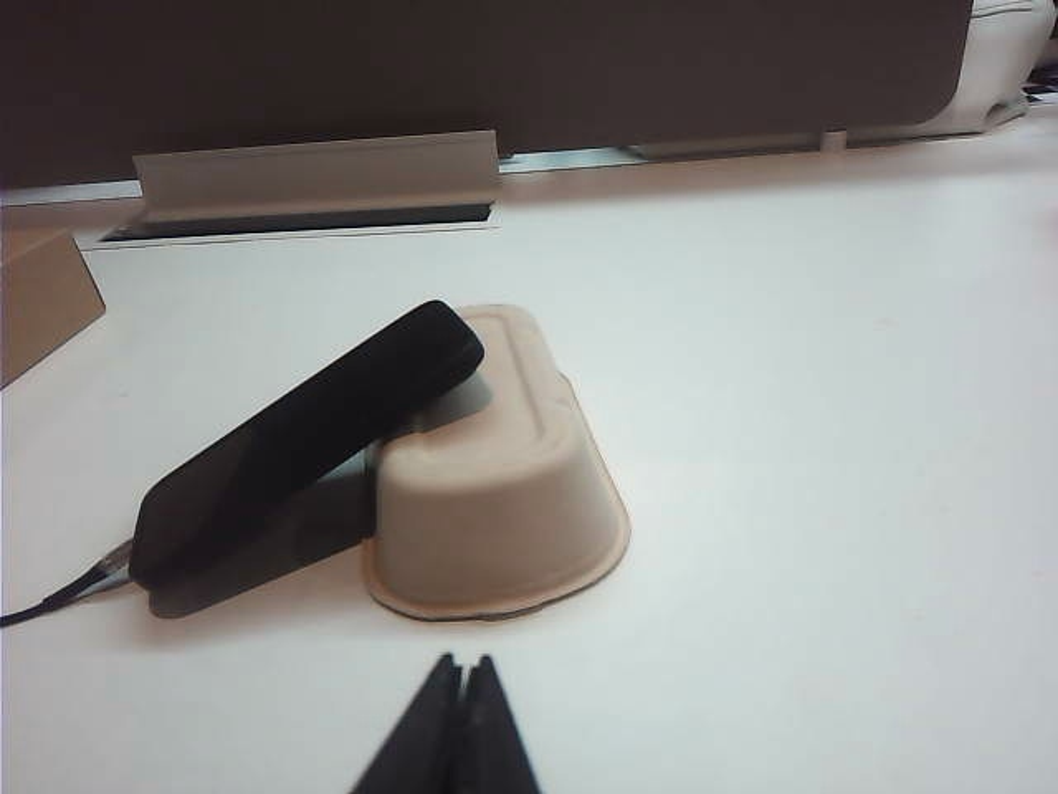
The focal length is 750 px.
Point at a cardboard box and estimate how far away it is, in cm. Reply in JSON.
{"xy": [50, 290], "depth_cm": 52.3}
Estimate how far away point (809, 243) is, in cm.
55.6
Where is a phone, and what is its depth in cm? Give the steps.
Location: (207, 511)
Endpoints: (129, 565), (468, 328)
Apparent size = √((468 − 129)² + (565 − 328)²) = 414 px
True size ≈ 16.7 cm
Depth = focal length × true size / apparent size = 750 × 16.7 / 414 = 30.3 cm
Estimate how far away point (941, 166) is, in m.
0.669
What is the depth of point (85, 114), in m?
0.775
